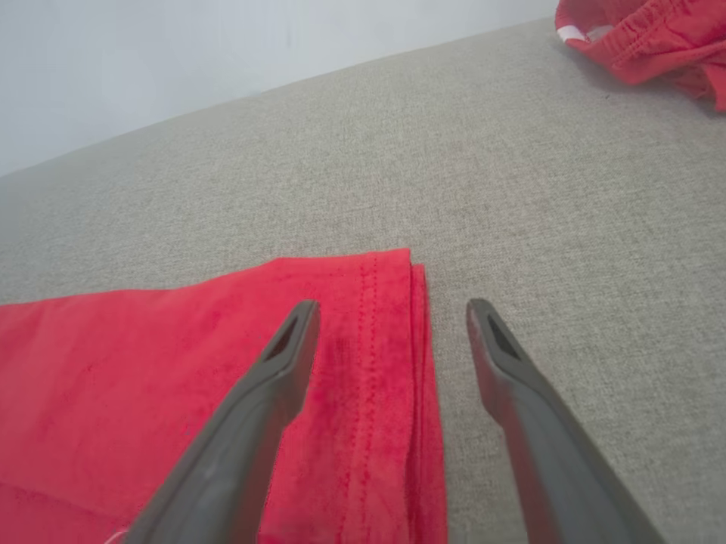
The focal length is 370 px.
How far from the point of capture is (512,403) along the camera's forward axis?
2.75 inches

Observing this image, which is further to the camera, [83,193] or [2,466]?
[83,193]

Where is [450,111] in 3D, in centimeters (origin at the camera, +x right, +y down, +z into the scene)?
(5.1, -9.4, 22.0)

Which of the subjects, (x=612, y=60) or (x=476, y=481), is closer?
(x=476, y=481)

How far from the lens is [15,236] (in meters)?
0.258

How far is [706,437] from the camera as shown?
86 millimetres

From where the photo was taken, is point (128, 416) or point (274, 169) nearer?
point (128, 416)

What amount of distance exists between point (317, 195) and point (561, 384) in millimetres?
144

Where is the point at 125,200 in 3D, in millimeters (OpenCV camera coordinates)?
(-147, -44, 249)

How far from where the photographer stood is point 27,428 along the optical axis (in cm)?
14.8

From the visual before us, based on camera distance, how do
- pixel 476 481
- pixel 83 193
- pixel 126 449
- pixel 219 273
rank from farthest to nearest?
pixel 83 193
pixel 219 273
pixel 126 449
pixel 476 481

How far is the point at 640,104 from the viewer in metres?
0.177

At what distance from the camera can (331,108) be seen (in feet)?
0.882

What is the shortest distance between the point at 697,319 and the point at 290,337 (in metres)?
0.125

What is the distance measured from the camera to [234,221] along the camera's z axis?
0.200 m

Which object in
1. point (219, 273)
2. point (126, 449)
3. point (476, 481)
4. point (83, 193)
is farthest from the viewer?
point (83, 193)

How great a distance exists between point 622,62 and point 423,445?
204 mm

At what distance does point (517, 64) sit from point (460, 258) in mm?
176

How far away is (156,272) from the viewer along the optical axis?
189 millimetres

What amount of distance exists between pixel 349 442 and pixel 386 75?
270 mm

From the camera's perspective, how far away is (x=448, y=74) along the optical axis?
0.260 meters

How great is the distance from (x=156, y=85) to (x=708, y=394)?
0.648m

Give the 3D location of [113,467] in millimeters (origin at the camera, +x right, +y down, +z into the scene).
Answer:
(-84, 66, 128)
